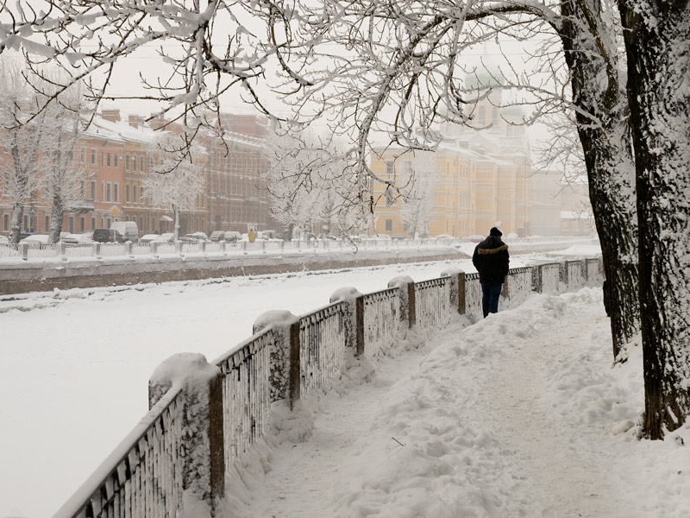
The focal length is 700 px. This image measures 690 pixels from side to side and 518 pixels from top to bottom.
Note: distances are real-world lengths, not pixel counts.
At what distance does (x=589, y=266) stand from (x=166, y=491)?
2493cm

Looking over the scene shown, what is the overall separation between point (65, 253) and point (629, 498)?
98.7 feet

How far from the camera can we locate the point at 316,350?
26.9ft

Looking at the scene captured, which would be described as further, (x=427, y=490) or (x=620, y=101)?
(x=620, y=101)

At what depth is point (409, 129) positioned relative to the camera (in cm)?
818

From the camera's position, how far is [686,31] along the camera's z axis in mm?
5550

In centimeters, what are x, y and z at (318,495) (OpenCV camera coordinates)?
(-21, 185, 552)

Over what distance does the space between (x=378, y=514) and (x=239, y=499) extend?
129cm

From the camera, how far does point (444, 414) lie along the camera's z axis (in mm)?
6643

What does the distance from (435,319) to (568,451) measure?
310 inches

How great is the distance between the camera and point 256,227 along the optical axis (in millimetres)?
79188

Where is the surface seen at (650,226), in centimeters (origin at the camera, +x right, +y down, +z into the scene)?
(250, -26, 572)

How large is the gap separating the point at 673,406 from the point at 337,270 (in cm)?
4154

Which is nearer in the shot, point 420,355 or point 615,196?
point 615,196

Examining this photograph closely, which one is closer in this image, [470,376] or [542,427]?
[542,427]

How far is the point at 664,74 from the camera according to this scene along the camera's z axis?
5.59 meters

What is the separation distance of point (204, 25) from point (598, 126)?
5.23m

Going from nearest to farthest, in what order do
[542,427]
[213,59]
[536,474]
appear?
[213,59] → [536,474] → [542,427]

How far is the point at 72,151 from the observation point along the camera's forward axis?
44.7 m

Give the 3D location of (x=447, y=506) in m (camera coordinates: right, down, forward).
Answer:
(0.66, 1.60, 4.54)

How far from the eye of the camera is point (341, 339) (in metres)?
9.45

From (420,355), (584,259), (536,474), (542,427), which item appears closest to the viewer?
(536,474)

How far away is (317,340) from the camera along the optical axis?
8.28 m
